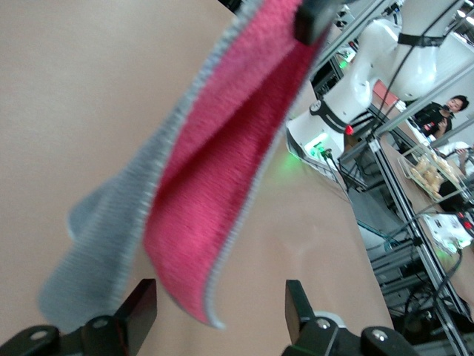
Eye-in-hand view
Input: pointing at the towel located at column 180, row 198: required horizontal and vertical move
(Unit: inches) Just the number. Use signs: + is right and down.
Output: (-0.7, -2.2)
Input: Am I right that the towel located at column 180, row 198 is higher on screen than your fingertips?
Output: yes
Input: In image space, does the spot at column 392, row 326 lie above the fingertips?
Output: no
